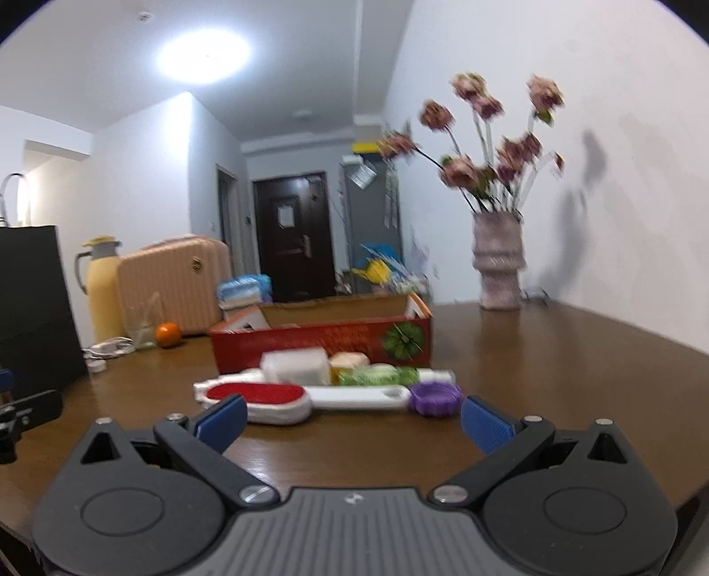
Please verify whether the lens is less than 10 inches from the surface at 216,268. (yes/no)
No.
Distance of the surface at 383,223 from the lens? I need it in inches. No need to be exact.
128 inches.
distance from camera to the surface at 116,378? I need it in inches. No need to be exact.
19 inches.
